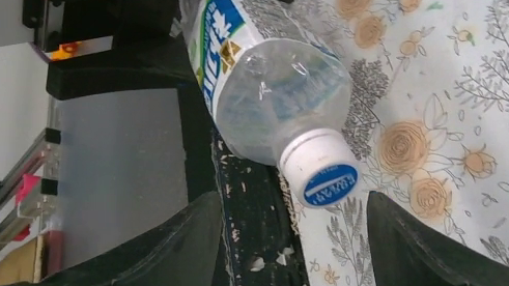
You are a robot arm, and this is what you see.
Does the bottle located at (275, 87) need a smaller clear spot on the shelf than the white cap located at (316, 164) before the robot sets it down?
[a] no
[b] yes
a
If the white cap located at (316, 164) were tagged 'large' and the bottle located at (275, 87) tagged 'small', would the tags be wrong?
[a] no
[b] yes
b
